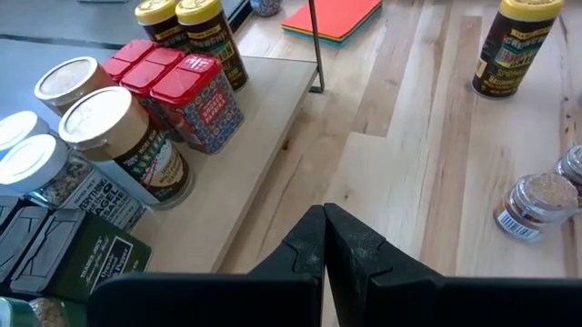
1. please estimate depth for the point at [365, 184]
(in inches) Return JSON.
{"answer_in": 12.5}
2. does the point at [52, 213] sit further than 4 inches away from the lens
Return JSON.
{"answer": true}
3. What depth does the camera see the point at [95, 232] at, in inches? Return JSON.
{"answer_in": 8.3}
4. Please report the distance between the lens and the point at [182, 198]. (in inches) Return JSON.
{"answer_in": 11.5}
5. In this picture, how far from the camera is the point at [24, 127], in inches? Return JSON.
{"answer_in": 9.2}
